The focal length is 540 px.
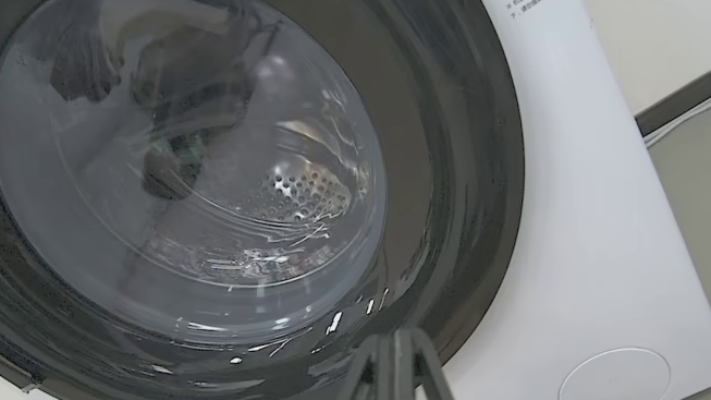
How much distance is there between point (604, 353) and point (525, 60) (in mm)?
289

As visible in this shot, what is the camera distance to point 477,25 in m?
0.356

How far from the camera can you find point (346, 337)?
1.519ft

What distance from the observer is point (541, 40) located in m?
0.380

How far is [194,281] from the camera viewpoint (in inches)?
19.59

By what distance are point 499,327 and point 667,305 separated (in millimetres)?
154

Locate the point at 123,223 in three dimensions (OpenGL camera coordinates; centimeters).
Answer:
(-20.3, -2.2, -48.5)

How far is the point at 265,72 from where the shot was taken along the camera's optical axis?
414 millimetres

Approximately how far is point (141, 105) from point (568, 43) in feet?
1.040

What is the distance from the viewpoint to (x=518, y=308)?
1.543 ft

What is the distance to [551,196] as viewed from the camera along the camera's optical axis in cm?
42.3

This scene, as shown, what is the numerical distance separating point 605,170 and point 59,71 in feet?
1.353

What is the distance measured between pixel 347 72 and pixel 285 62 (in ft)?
0.161

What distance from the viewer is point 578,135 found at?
403 millimetres

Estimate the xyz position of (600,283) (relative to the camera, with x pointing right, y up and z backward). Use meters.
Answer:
(0.216, -0.072, -0.455)

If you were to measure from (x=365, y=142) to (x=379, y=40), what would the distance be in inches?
2.95

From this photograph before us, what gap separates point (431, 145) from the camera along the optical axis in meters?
0.403

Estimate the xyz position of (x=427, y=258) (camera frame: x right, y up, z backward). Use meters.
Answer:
(0.059, -0.048, -0.436)
